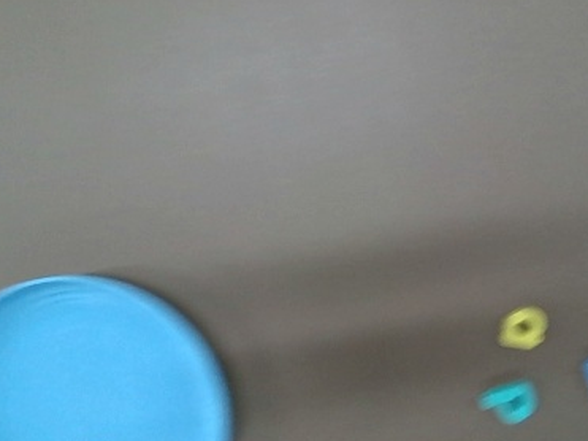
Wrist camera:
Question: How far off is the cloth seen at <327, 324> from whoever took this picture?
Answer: I don't see any cloth in this image.

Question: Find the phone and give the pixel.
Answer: I don't see any phone in this image.

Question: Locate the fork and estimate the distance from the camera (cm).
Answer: No fork in view, so I can't say.

